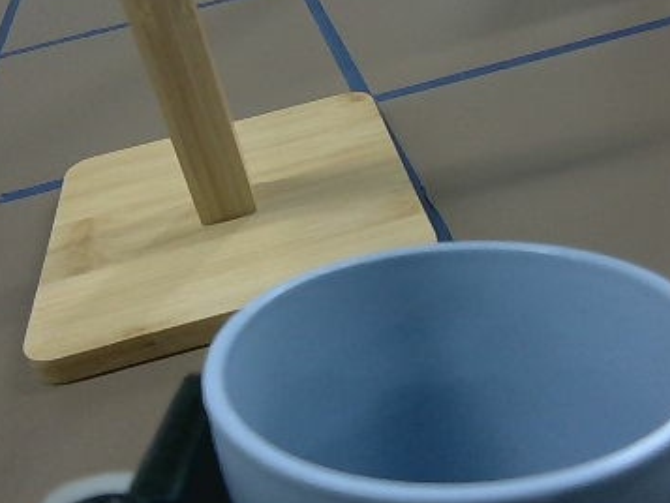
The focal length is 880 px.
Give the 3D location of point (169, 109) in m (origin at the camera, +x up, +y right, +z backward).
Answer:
(0.055, -0.064, -0.344)

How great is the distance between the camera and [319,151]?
0.408 meters

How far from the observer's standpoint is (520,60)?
471 mm

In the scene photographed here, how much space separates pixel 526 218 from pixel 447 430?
7.96 inches

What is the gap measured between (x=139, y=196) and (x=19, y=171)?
0.116m

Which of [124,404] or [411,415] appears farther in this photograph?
[124,404]

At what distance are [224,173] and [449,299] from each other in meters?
0.220

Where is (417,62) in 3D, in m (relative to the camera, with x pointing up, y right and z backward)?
(0.108, 0.047, -0.497)

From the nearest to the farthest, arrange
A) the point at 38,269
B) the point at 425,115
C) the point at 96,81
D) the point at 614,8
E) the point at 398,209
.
the point at 398,209 < the point at 38,269 < the point at 425,115 < the point at 614,8 < the point at 96,81

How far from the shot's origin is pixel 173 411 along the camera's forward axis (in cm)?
13.6

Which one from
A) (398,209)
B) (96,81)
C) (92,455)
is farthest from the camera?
(96,81)

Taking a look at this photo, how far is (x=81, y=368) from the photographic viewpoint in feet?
1.074

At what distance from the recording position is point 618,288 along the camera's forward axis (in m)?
0.141

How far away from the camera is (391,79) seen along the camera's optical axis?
487mm

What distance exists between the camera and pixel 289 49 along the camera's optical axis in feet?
1.818

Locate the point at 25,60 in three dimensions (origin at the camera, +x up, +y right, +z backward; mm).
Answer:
(138, -223, -643)

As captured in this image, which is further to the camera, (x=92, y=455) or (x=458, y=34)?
(x=458, y=34)

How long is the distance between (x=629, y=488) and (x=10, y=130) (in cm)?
50.9

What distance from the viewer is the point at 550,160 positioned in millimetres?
383

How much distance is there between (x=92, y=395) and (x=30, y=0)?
559 mm

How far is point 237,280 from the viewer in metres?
0.340

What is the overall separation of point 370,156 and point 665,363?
27.2cm
